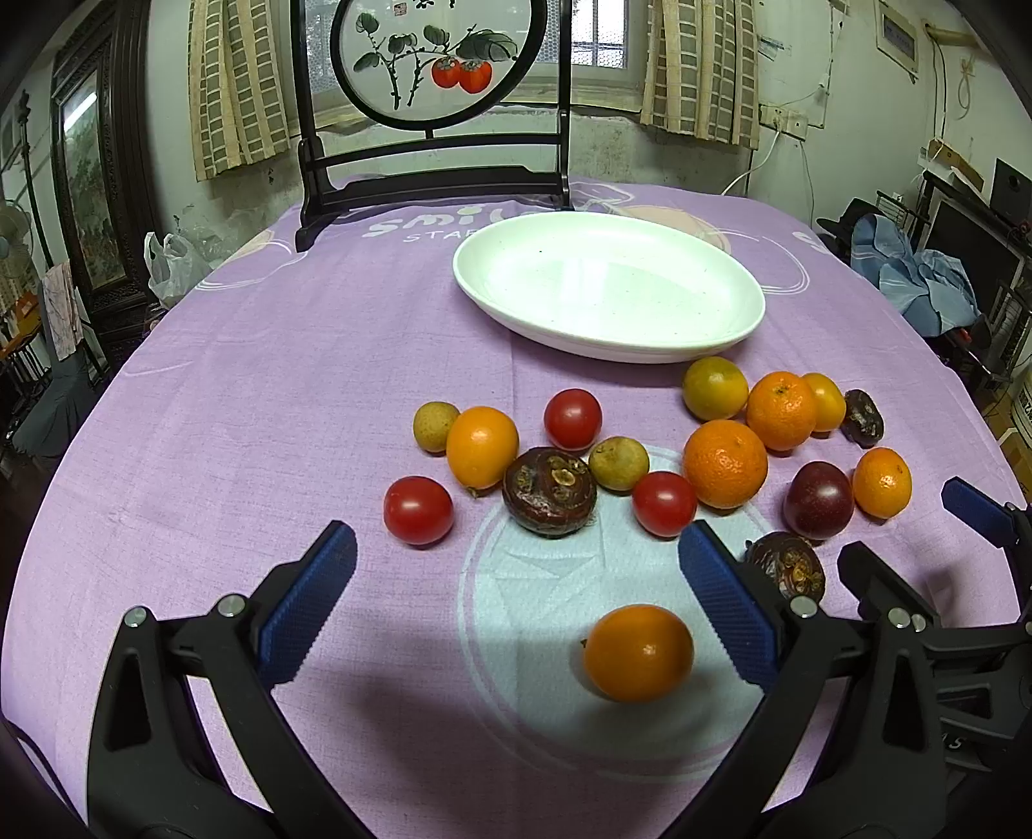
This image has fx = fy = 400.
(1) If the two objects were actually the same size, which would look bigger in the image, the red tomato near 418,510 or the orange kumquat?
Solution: the orange kumquat
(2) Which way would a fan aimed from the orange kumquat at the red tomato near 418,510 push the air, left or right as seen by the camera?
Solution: left
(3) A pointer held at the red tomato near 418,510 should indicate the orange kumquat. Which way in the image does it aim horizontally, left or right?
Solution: right
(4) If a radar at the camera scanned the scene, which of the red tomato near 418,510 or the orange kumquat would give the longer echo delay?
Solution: the red tomato
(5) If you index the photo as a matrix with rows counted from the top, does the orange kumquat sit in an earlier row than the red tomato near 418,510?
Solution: no
